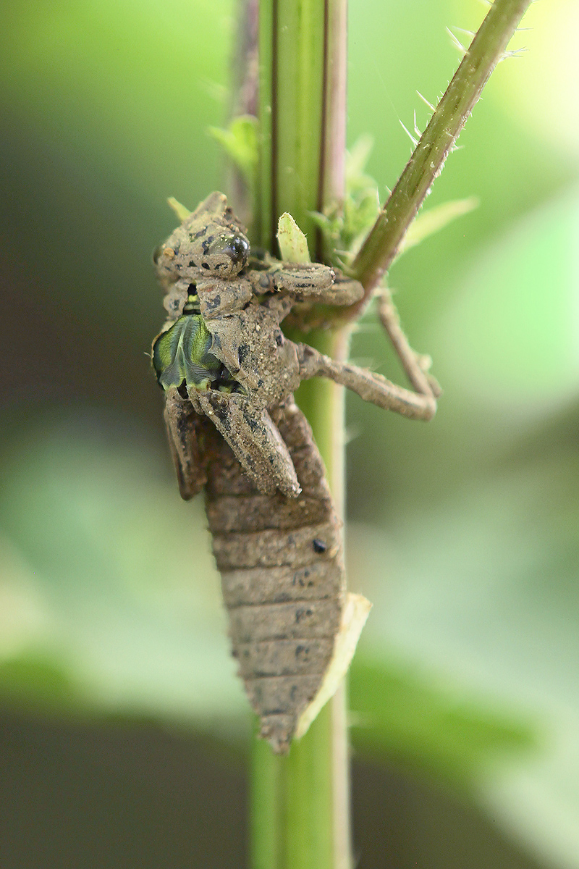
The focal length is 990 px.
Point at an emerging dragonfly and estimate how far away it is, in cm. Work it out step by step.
Pixel: (265, 449)
Endpoints: (217, 192), (304, 727)
Size in pixels = √((304 − 217)² + (727 − 192)²) = 542 px
Actual size ≈ 2.9 cm
Depth = focal length × actual size / size in pixels = 990 × 2.9 / 542 = 5.3 cm
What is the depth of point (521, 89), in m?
0.07
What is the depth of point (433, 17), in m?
0.07
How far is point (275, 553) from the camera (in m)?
0.06
